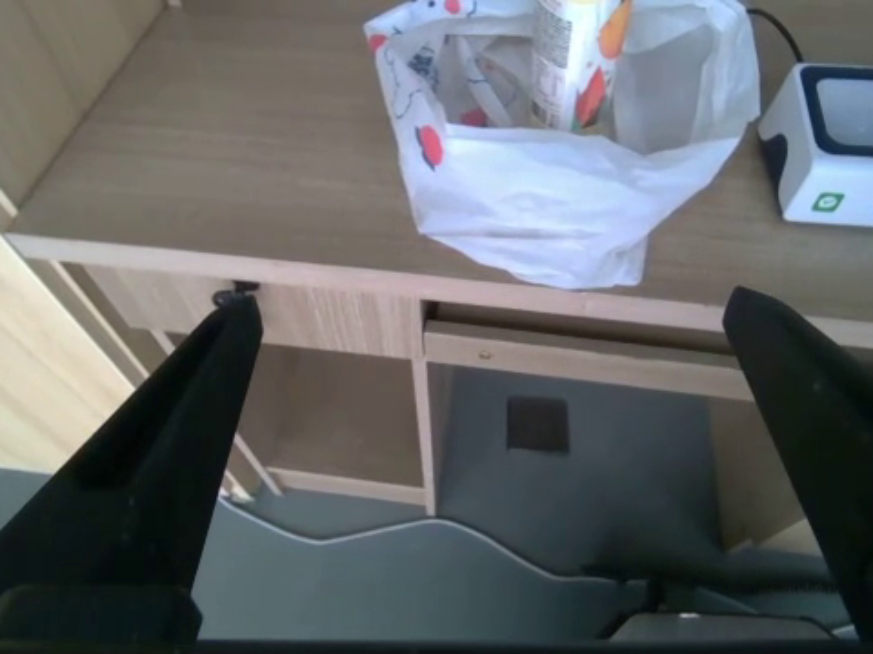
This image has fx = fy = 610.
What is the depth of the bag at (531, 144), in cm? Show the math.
Real size: about 22.8 cm
Edges: (399, 144), (735, 144)
Size in pixels = 735 - 399 = 336 px
Distance = focal length * real size / size in pixels = 610 * 22.8 / 336 = 41.4 cm
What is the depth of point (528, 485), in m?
1.076
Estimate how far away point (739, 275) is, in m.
0.434
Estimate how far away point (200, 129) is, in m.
0.523
